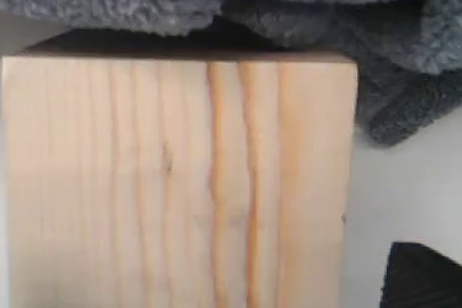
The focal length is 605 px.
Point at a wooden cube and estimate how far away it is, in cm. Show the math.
Position in the image: (180, 222)
Opposite edges: (7, 200), (344, 210)
Span in pixels = √((344 - 7)² + (210 - 200)²) = 337 px
Physical span ≈ 7.6 cm
Depth = focal length × physical span / span in pixels = 605 × 7.6 / 337 = 13.6 cm
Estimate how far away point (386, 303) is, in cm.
11.9
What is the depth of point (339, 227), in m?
0.138
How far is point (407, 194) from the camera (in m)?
0.219
